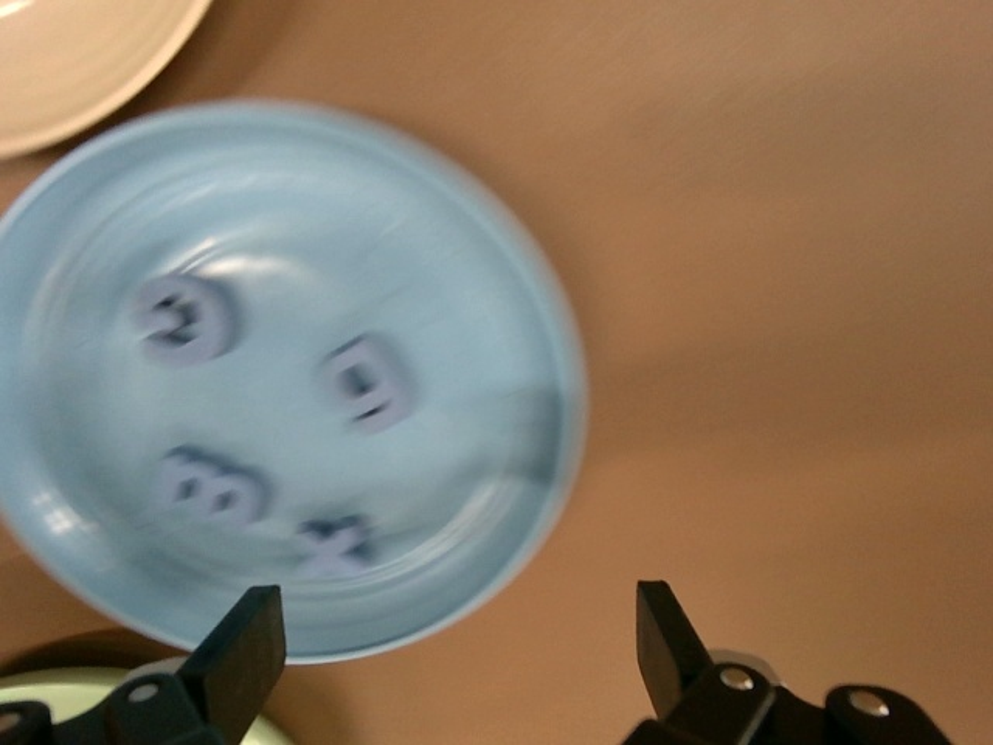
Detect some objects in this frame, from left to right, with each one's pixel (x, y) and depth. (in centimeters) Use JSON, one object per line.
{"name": "beige plate", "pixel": [65, 65], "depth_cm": 17.6}
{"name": "beige plate", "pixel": [69, 693], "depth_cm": 23.8}
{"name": "blue plate", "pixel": [304, 351], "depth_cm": 21.5}

